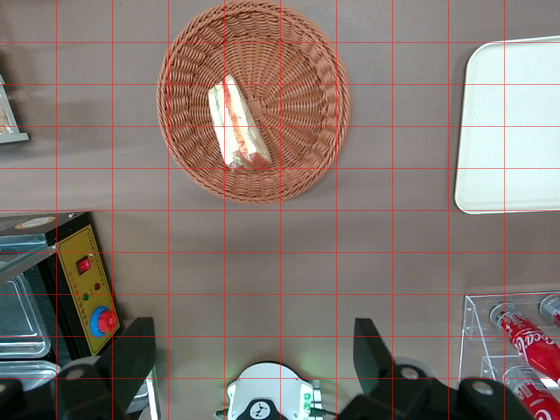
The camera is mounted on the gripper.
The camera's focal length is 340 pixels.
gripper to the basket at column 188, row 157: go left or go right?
Left
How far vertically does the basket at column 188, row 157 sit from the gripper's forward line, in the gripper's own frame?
78 millimetres up
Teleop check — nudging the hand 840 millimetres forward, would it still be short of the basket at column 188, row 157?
No
